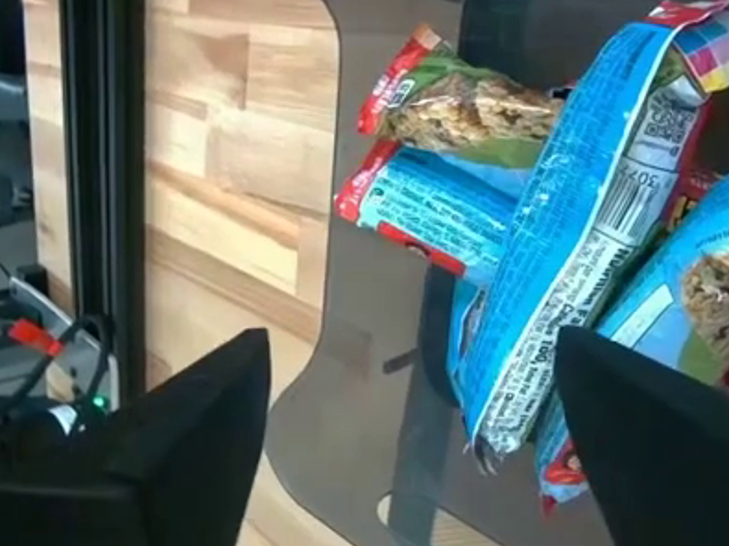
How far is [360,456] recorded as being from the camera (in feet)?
0.99

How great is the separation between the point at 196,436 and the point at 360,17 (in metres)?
0.22

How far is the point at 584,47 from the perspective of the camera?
0.19 metres

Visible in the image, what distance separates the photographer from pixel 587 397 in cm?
9.5

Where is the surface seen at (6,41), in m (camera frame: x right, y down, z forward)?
(-0.884, -0.573, 1.460)

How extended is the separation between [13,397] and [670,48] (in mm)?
455

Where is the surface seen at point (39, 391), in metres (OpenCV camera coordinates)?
(-0.261, 0.096, 0.485)

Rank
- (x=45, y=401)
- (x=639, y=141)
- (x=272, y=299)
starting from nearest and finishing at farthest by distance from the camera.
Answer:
(x=639, y=141) < (x=272, y=299) < (x=45, y=401)

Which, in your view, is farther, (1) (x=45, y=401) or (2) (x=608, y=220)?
(1) (x=45, y=401)

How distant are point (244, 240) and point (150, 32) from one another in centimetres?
14.4

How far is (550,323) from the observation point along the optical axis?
0.15 metres

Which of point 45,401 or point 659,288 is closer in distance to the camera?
point 659,288

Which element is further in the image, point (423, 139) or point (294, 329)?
point (294, 329)

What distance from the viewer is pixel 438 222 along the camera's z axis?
0.18 meters

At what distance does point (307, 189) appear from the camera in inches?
11.45

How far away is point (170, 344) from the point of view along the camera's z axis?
410 millimetres

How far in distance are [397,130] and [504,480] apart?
5.92 inches

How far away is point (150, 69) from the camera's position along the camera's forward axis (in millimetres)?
363

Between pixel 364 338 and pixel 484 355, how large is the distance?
125 mm

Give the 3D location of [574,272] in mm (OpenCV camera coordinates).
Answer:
(51, 0, 146)

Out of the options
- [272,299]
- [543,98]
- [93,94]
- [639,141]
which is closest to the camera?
[639,141]

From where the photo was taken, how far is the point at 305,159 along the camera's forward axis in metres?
0.29

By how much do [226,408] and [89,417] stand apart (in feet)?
1.35
